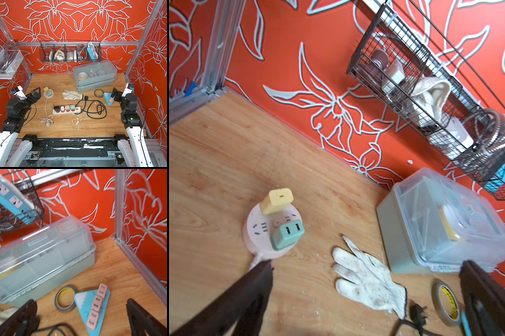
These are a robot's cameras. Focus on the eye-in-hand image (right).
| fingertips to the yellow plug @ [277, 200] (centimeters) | 28.3 |
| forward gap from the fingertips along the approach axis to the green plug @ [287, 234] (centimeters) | 16.3 |
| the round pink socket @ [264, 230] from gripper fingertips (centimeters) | 30.0 |
